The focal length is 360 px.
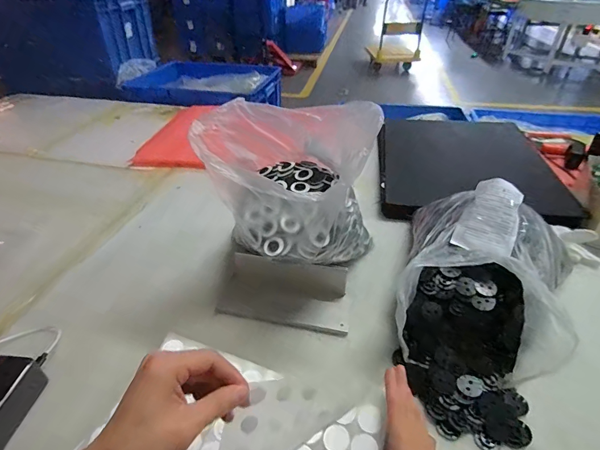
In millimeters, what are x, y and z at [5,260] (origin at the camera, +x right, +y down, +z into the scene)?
(-504, 61, 600)

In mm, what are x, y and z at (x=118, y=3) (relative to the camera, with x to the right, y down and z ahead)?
(-663, -808, 1278)

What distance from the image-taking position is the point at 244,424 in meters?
0.327

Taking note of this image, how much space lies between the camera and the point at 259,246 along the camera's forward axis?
480 mm

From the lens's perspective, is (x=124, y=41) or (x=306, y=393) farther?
(x=124, y=41)

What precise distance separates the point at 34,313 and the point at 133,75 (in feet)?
3.677

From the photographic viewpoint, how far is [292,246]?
46.9 cm

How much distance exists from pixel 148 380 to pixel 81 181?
0.711 meters

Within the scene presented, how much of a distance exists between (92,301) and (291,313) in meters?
0.313

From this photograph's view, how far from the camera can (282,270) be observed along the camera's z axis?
55.9 centimetres

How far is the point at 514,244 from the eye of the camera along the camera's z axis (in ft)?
1.525

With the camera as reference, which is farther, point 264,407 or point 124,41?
point 124,41

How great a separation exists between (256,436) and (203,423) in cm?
7.2

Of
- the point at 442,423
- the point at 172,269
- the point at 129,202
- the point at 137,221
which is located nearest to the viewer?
the point at 442,423

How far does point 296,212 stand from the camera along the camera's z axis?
47.9 centimetres

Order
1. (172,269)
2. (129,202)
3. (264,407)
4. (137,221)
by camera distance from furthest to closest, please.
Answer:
1. (129,202)
2. (137,221)
3. (172,269)
4. (264,407)

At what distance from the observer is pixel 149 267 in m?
0.608

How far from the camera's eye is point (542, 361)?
39.4 centimetres

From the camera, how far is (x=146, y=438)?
258mm

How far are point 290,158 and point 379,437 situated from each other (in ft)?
1.355

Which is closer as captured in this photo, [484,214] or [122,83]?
[484,214]

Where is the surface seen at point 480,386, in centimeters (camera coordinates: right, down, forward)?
(21.0, 18.9, 42.4)

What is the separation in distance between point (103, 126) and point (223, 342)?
98.4cm
